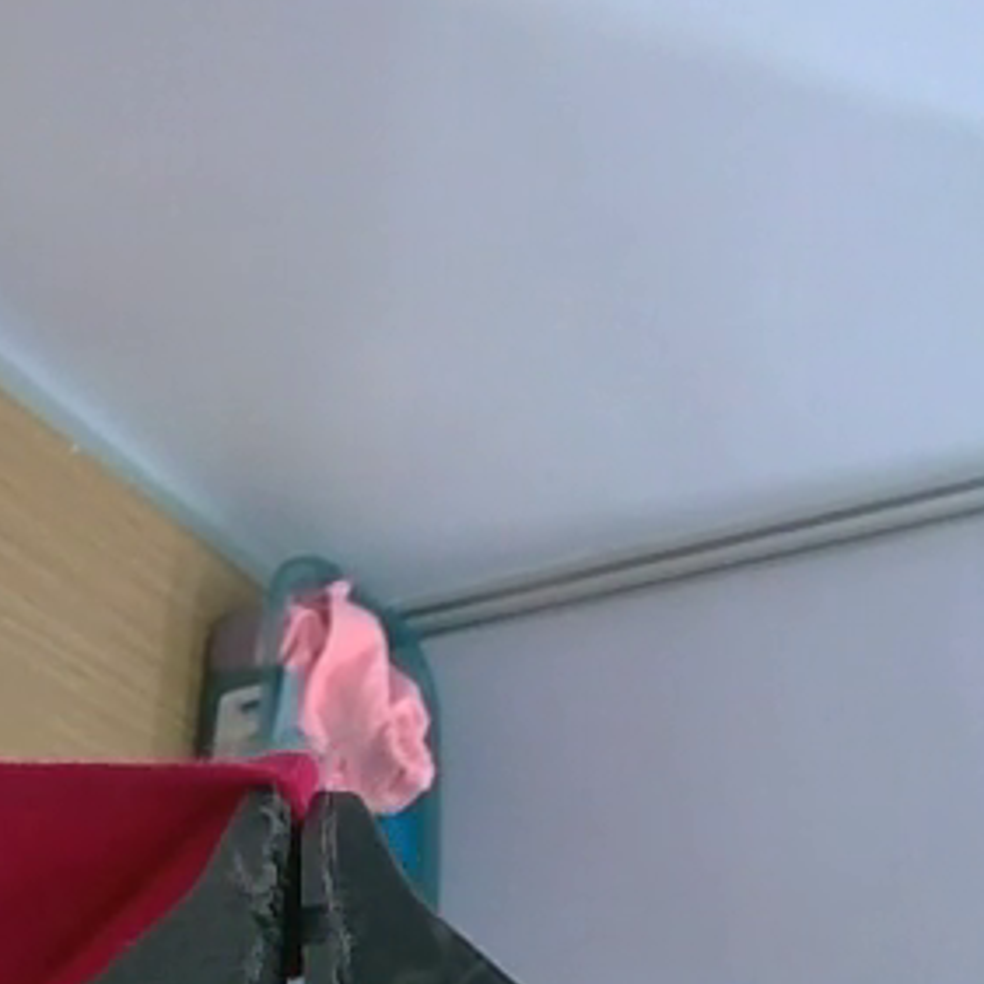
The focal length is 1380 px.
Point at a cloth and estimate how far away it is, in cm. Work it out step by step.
Location: (358, 716)
Edges: (307, 595), (404, 805)
Apparent size = √((404 − 307)² + (805 − 595)²) = 231 px
True size ≈ 17.7 cm
Distance = focal length × true size / apparent size = 1380 × 17.7 / 231 = 105.7 cm
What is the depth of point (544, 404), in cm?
95.6
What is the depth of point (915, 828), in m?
0.937
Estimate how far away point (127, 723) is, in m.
0.959
